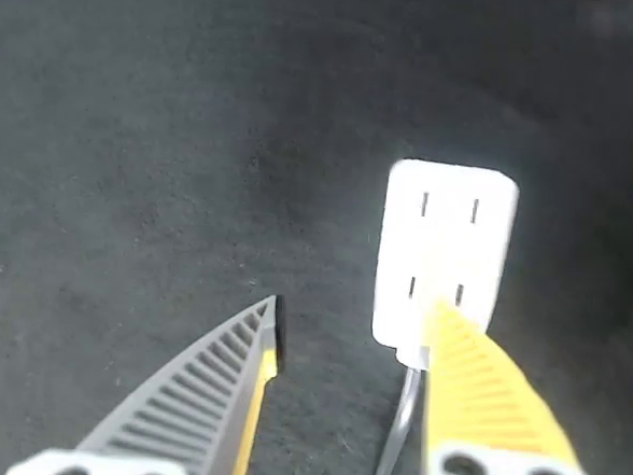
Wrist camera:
nearer item, the surface at x=476, y=43 vs the surface at x=199, y=263	surface at x=476, y=43
the surface at x=531, y=0 distance to camera (cm)	13.1
the surface at x=167, y=95 camera depth (cm)	15.4
depth reading for the surface at x=567, y=410 (cm)	15.2
the surface at x=362, y=54 observed depth (cm)	14.1
